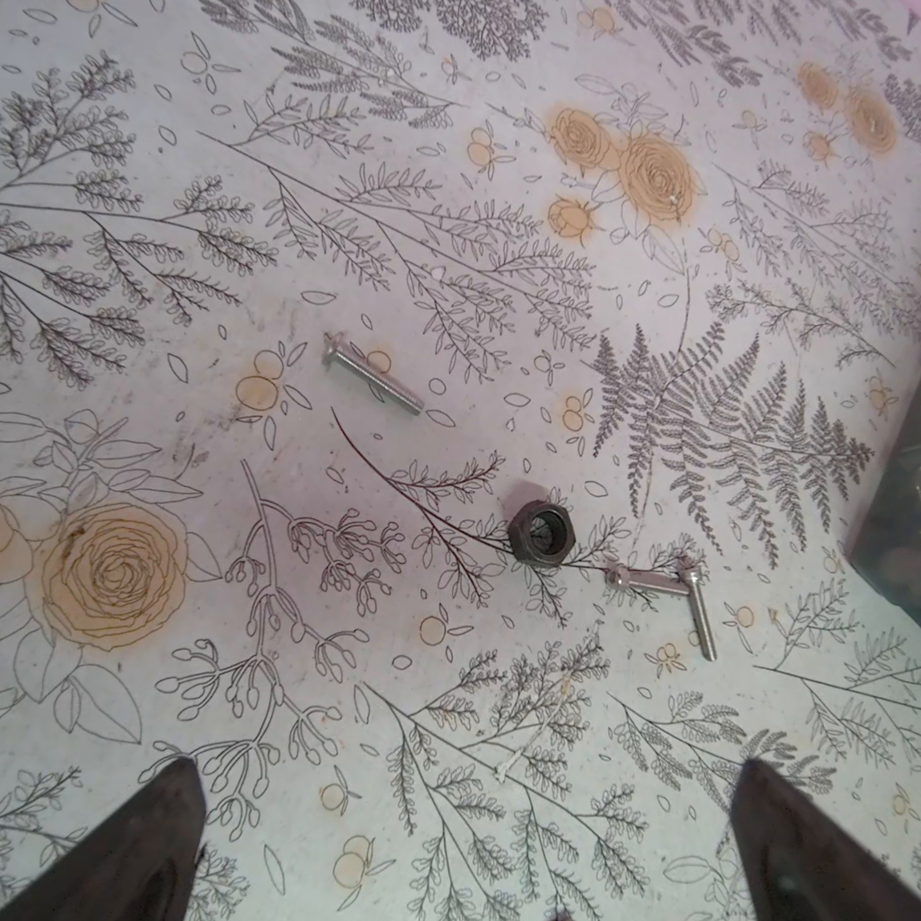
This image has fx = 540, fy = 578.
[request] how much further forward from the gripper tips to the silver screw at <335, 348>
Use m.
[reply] approx. 0.123m
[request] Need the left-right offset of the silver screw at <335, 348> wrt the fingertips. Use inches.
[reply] left by 1.9in
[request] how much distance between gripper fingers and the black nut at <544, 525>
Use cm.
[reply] approx. 11.3cm
